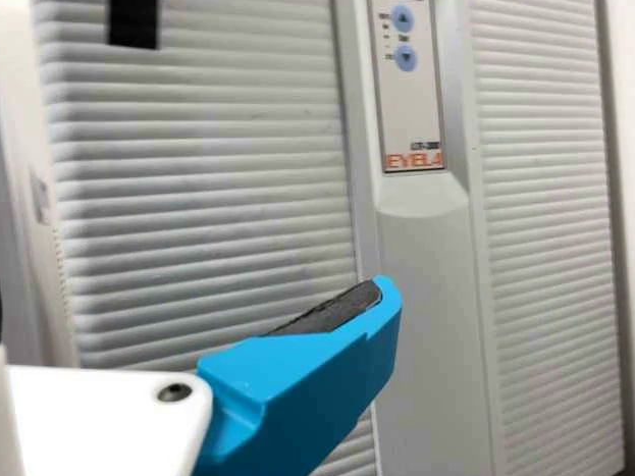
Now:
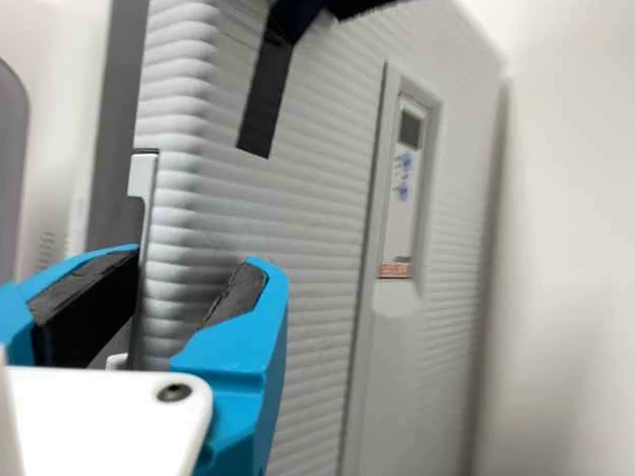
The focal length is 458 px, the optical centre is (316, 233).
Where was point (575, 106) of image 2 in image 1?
out of view
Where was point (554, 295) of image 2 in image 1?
out of view
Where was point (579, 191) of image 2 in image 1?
out of view
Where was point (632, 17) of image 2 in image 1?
out of view
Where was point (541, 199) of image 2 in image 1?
out of view
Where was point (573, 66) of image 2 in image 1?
out of view
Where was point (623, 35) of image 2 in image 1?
out of view
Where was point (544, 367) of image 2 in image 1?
out of view
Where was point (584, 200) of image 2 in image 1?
out of view
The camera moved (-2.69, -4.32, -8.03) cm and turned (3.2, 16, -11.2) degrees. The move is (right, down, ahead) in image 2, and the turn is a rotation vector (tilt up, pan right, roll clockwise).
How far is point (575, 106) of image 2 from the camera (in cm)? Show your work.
Match in image 1: out of view, so can't triangulate
Depth ≈ 35.0 cm
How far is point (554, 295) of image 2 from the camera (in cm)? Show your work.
Match in image 1: out of view, so can't triangulate
Depth ≈ 34.6 cm
